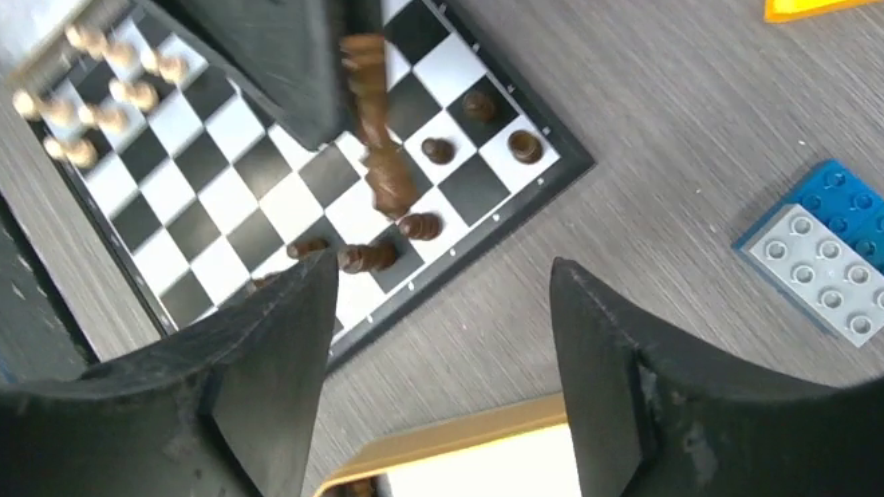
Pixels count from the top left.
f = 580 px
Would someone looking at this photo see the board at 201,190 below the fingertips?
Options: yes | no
no
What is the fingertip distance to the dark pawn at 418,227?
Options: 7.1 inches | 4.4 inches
7.1 inches
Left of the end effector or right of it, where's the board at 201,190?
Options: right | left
left
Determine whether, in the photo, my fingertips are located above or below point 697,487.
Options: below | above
above
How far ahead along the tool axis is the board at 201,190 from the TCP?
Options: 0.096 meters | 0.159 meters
0.159 meters
